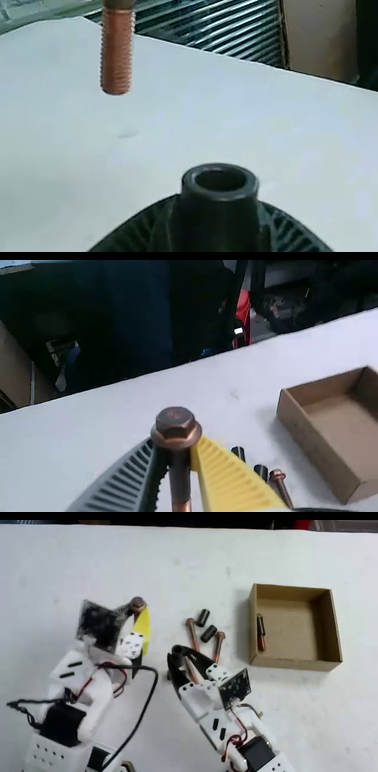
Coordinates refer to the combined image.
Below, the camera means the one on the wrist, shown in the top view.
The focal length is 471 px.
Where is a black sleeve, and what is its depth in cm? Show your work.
Pixel: (215, 240)
Opposite edges: (171, 234), (257, 247)
Apparent size = √((257 - 171)² + (247 - 234)²) = 87 px
Physical size ≈ 2.3 cm
Depth = focal length × physical size / apparent size = 471 × 2.3 / 87 = 12.5 cm
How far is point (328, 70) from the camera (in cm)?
207.1
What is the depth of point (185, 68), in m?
0.557
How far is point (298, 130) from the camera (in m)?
0.422
